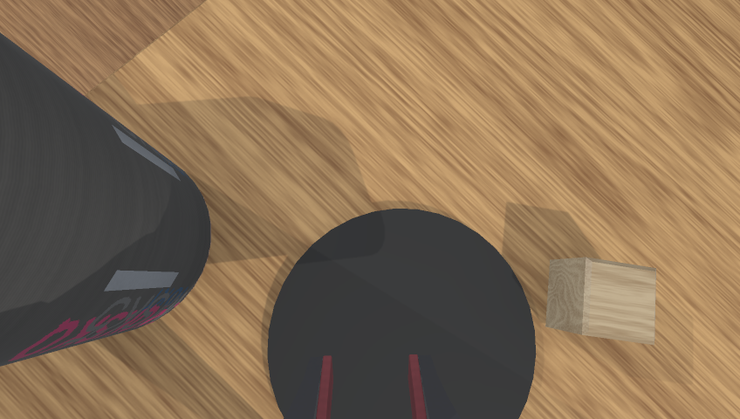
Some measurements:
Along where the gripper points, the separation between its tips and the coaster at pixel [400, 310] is 41mm.
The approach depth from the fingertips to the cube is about 31mm.
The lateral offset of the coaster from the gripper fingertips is 12mm right.
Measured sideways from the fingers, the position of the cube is 79mm right.
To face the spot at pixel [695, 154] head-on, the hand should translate 144mm right and 25mm up.
